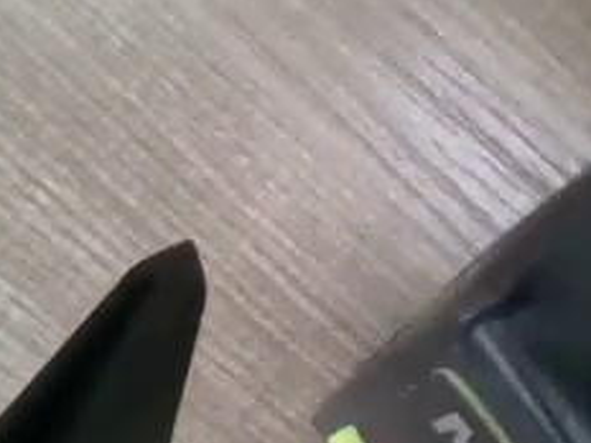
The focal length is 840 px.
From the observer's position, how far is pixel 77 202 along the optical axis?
0.158 m

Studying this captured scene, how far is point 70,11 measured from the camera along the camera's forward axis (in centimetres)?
16.2

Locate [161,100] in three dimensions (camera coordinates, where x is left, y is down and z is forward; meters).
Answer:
(0.023, -0.021, 0.160)

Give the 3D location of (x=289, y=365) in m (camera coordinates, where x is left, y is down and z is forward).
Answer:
(0.001, 0.026, 0.154)

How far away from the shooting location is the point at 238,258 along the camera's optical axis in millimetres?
156

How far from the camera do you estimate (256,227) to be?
157 mm

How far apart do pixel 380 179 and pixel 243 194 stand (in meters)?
0.025

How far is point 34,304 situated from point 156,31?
0.053 meters

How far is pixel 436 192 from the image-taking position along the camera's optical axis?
15.7 cm

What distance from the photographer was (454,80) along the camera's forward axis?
16.0 cm

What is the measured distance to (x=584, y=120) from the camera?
0.520 ft

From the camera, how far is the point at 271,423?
153 mm

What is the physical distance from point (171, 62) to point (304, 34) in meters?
0.024

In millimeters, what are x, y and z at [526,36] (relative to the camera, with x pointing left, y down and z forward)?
(-45, -36, 161)

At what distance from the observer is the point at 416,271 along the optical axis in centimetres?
15.6
